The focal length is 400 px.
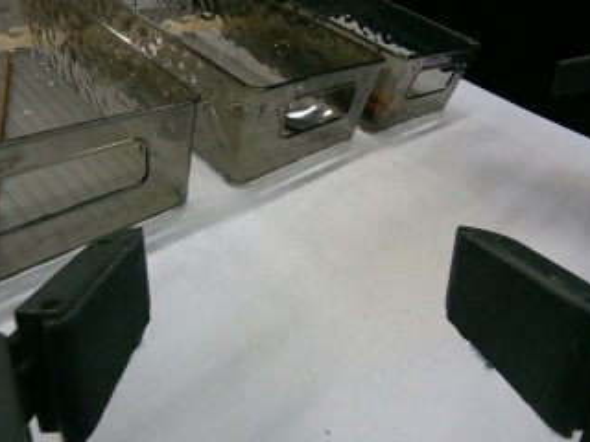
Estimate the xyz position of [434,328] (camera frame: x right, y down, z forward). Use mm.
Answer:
(80, 63, 238)

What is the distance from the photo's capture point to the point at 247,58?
17.60 inches

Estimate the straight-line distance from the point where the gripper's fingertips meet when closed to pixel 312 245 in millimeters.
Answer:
150

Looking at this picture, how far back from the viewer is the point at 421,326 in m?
0.236

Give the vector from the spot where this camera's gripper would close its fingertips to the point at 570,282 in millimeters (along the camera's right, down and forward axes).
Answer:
(49, 4, -37)

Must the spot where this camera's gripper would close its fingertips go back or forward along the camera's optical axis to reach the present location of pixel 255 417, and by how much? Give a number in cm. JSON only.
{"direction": "forward", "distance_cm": 6.1}

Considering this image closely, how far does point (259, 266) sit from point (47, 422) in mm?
175

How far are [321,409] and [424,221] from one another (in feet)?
0.579

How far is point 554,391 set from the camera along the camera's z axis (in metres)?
0.075

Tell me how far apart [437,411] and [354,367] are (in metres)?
0.044

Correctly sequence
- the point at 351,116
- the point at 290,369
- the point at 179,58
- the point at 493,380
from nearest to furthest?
1. the point at 290,369
2. the point at 493,380
3. the point at 179,58
4. the point at 351,116

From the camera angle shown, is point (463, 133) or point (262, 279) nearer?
point (262, 279)

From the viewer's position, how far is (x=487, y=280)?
8.9 cm

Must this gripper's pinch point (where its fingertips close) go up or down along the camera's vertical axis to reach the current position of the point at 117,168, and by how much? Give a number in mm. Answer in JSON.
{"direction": "up", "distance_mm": 43}

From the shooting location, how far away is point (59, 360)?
0.205 feet

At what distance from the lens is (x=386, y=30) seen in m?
0.508

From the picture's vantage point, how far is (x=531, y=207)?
36.8cm

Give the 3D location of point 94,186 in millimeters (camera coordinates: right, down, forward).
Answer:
(-127, -22, 244)

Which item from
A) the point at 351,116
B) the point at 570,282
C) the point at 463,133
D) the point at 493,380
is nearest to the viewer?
the point at 570,282

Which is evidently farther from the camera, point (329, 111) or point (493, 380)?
point (329, 111)

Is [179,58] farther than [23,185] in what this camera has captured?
Yes

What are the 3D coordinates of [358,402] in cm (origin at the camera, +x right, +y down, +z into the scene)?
(3.0, 8.7, 19.3)

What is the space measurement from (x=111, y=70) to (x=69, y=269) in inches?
9.41

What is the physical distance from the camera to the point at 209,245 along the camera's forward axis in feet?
0.792

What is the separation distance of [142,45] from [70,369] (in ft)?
0.937

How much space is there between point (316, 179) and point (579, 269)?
0.689 feet

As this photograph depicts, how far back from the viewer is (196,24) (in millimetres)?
471
